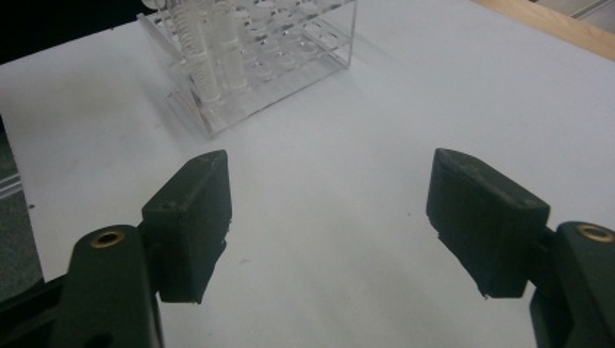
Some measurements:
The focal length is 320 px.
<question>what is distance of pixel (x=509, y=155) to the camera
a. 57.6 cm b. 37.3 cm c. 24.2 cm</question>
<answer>c.</answer>
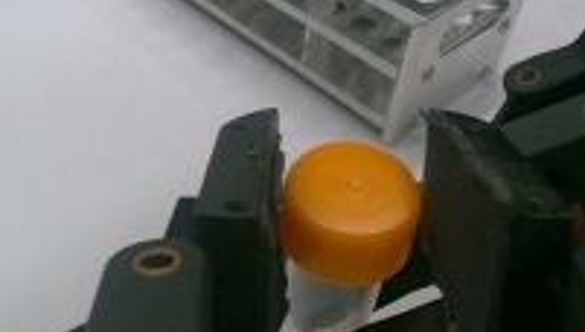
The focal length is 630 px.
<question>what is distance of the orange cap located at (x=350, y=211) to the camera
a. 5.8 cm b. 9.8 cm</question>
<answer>b.</answer>
